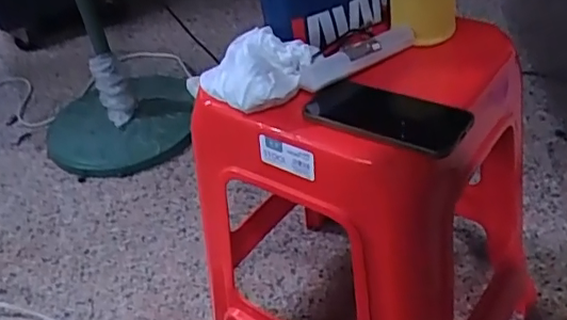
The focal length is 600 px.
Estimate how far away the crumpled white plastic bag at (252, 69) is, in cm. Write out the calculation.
Edge pixels: (187, 88), (317, 49)
Real span ~ 15.0 cm
Span in the image = sqrt((317 - 187)**2 + (88 - 49)**2) = 136 px
Depth = focal length * real span / span in the image = 600 * 15.0 / 136 = 66.2 cm
